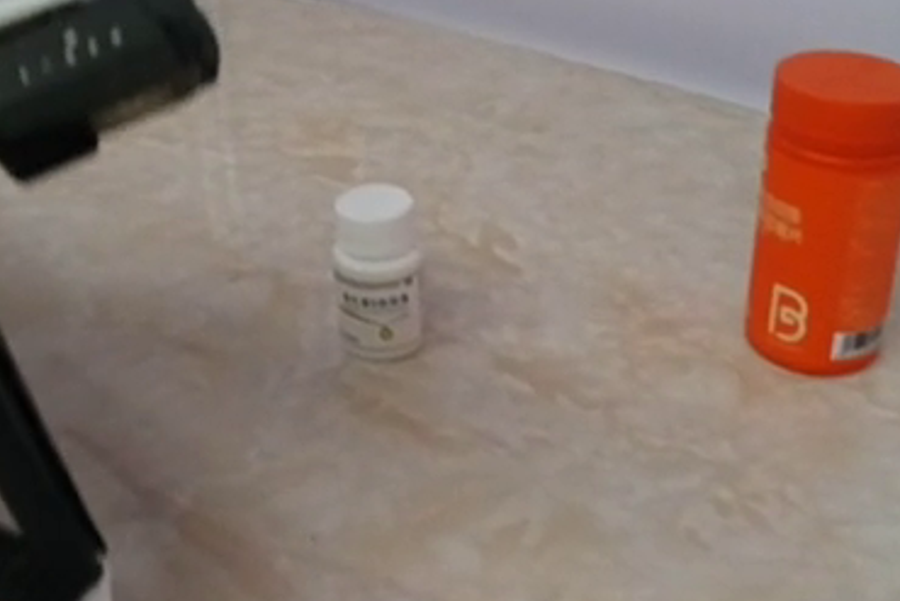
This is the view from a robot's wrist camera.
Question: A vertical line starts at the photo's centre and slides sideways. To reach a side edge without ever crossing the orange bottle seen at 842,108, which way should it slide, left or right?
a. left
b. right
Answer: a

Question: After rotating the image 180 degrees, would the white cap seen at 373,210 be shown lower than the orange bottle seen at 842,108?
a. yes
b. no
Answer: b

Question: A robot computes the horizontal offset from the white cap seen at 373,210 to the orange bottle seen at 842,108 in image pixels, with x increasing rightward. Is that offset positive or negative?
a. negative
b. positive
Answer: b

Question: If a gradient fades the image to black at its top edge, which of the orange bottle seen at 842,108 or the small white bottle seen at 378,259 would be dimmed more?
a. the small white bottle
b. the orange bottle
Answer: b

